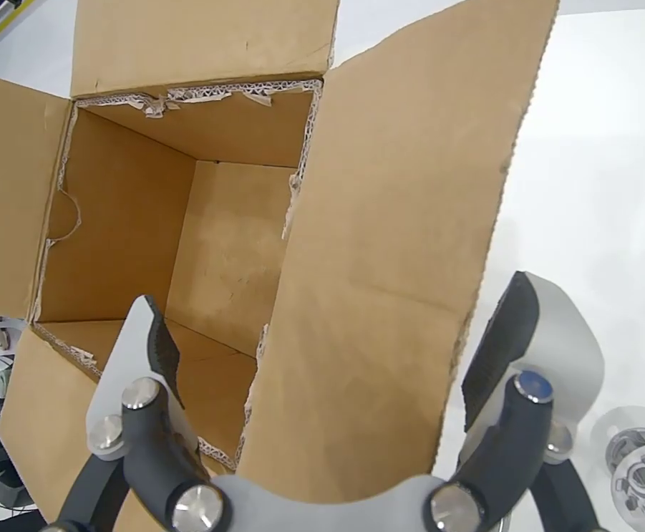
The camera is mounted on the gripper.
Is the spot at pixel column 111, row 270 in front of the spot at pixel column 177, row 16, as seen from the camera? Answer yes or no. No
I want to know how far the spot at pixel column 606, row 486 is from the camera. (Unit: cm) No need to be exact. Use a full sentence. The camera is separated from the spot at pixel column 606, row 486 by 23 centimeters.
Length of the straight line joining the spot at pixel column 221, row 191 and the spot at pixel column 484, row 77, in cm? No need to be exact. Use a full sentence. As the crow flies, the spot at pixel column 221, row 191 to the spot at pixel column 484, row 77 is 38 centimeters.
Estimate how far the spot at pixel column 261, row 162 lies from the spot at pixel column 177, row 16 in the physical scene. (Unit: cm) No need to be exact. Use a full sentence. Measured in 3D, the distance from the spot at pixel column 177, row 16 to the spot at pixel column 261, row 162 is 18 centimeters.
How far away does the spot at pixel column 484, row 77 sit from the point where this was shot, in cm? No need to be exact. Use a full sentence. Seen from the camera, the spot at pixel column 484, row 77 lies at a depth of 11 centimeters.
